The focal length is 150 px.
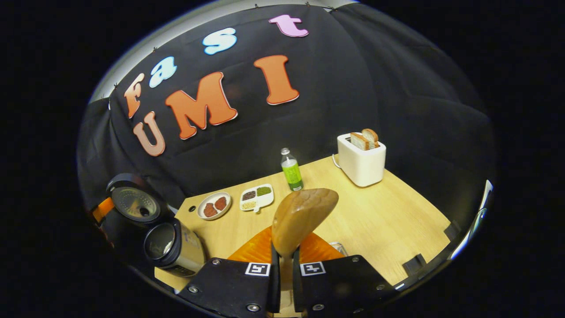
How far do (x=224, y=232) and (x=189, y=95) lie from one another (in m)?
0.742

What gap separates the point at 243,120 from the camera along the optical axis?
65.1 centimetres

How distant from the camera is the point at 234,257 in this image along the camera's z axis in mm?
76

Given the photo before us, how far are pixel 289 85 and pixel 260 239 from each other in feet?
2.292

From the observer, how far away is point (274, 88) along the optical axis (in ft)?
1.944

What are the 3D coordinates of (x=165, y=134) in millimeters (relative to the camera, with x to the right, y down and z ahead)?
(-693, -187, 599)

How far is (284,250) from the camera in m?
0.085

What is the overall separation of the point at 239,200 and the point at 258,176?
0.221m

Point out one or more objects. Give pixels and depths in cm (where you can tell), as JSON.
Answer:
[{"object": "wooden table", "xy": [397, 221]}, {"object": "divided dish", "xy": [257, 197], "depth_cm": 60.6}, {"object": "round plate", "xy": [213, 206], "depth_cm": 61.2}, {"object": "wooden spoon", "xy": [303, 218], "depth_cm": 7.7}, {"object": "white toaster", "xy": [362, 161], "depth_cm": 43.1}, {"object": "green bottle", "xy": [291, 170], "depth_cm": 53.1}]

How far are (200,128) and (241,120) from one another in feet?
0.757

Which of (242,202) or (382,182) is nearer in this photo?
(382,182)

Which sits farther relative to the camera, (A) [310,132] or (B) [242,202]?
(A) [310,132]

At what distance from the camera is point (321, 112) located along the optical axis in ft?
2.220

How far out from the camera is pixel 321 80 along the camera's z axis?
59.3 centimetres

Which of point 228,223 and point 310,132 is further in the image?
point 310,132

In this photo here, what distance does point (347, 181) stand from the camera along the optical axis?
55.0 centimetres

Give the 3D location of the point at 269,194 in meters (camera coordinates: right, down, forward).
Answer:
(-0.063, 0.160, 0.604)

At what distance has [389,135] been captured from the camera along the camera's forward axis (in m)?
0.672
